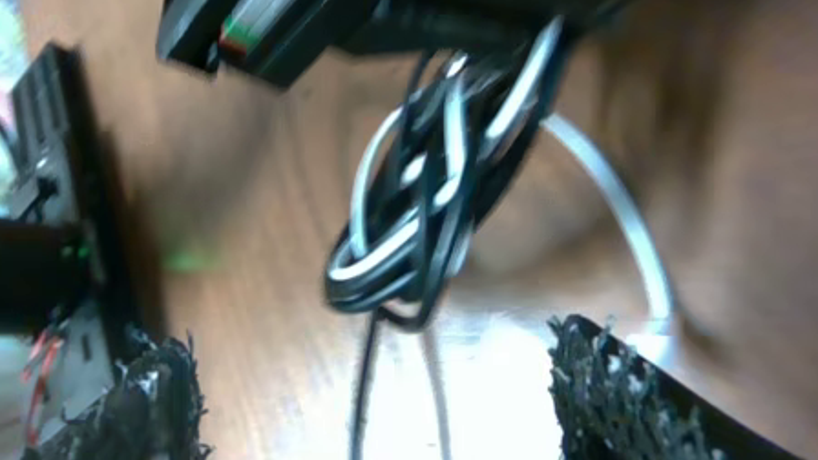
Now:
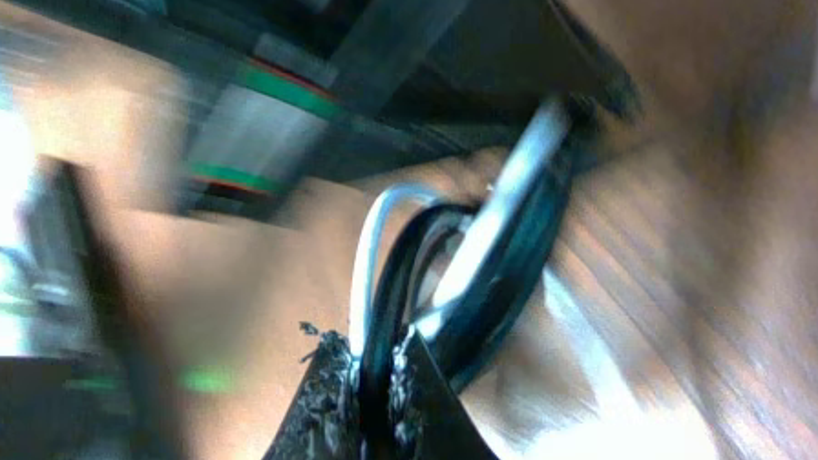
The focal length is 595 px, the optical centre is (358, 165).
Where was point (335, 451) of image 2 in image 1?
on the gripper
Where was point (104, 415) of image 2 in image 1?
[85, 283]
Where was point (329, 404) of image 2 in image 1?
on the gripper
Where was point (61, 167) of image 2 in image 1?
[52, 48]
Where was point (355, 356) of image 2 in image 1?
on the gripper
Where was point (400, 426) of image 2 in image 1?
on the gripper
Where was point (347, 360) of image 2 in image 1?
on the gripper
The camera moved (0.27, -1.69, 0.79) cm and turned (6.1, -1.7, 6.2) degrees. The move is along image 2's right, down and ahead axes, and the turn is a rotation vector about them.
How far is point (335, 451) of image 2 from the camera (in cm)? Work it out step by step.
Match in image 1: it moves with the camera, so can't triangulate
Depth: about 6.3 cm
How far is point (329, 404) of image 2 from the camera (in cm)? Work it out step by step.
Match in image 1: it moves with the camera, so can't triangulate
Depth: about 7.3 cm
